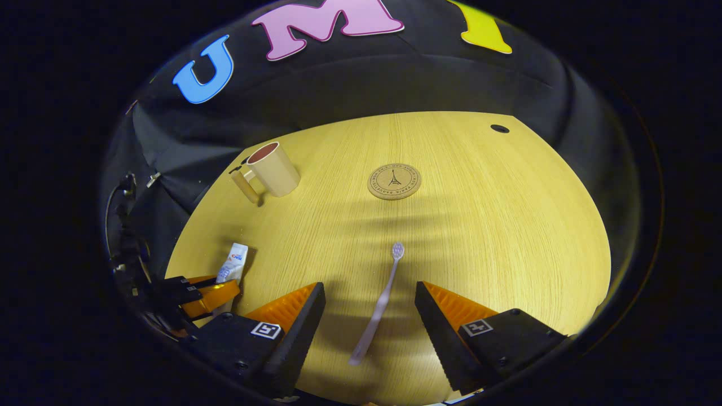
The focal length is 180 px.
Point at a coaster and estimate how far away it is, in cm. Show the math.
Position in the image: (395, 179)
Endpoints: (368, 181), (420, 181)
Apparent size = 420 − 368 = 52 px
Real size ≈ 8.8 cm
Depth = focal length × real size / apparent size = 180 × 8.8 / 52 = 30.5 cm
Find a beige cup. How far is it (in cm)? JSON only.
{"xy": [269, 164], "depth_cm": 29.4}
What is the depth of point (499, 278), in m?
0.153
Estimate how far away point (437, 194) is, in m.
0.261
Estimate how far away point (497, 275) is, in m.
0.156
